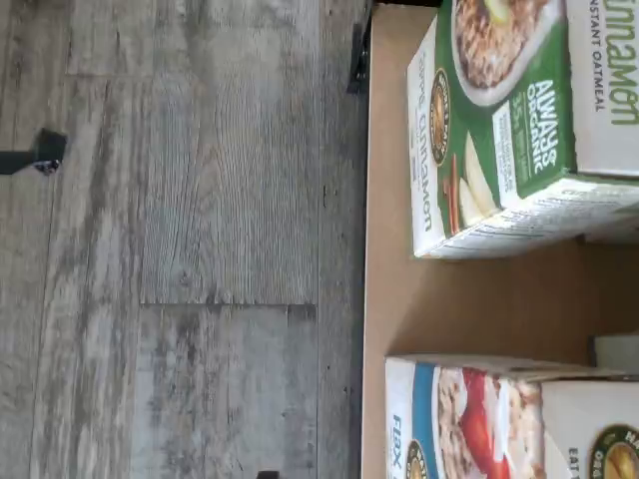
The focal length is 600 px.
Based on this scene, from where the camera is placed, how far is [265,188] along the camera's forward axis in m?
0.484

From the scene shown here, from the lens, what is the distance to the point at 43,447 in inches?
17.39

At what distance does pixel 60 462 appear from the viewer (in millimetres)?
439

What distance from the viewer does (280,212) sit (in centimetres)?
48.1

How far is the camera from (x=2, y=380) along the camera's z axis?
0.451 metres

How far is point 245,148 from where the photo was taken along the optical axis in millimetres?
490

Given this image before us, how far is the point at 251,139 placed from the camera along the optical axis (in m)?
0.492
